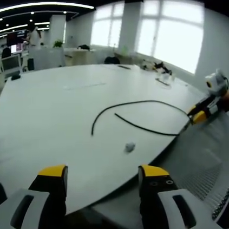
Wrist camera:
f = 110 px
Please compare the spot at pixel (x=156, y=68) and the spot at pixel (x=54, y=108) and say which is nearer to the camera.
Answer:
the spot at pixel (x=54, y=108)
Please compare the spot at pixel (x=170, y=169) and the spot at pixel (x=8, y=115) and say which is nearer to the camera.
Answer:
the spot at pixel (x=170, y=169)
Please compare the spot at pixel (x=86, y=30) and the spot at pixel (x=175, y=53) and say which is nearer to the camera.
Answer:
the spot at pixel (x=175, y=53)
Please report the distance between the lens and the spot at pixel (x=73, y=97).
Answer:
Depth: 56.0 centimeters.
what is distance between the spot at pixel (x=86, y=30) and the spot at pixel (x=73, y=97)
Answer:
Somewhere around 468.0 centimeters.
